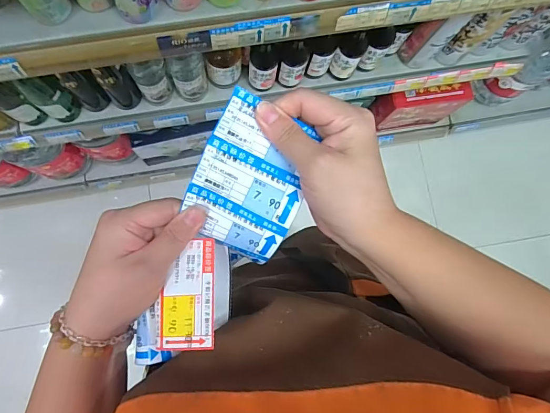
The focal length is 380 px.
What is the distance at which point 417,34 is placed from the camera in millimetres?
796

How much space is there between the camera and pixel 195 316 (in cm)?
27.4

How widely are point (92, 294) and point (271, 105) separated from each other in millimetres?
185

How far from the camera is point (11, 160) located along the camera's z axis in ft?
3.223

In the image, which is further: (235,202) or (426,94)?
(426,94)

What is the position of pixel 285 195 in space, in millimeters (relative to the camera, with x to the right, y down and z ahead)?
(7, -8, 278)

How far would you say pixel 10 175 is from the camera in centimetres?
101.4

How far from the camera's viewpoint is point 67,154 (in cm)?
97.6

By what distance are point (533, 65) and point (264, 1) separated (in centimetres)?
94.7

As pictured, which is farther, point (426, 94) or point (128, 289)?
point (426, 94)

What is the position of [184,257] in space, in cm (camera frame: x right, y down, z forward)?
(-6.9, 3.9, 29.0)

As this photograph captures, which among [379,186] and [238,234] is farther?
[238,234]

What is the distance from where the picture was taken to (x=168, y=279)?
28.4 cm

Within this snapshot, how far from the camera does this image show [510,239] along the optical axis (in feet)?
5.589

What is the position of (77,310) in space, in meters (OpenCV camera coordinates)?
(-0.143, 0.075, 0.271)

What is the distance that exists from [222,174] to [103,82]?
0.547 metres

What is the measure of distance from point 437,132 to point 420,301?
1104 mm

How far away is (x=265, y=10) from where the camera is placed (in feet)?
1.774

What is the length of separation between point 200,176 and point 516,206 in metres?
1.751

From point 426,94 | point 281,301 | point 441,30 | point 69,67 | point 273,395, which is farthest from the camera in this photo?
point 426,94

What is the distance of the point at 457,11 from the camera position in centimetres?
59.3

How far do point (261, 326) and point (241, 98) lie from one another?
17.0 cm

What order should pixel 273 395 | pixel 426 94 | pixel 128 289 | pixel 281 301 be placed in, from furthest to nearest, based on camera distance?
pixel 426 94 > pixel 281 301 > pixel 128 289 > pixel 273 395
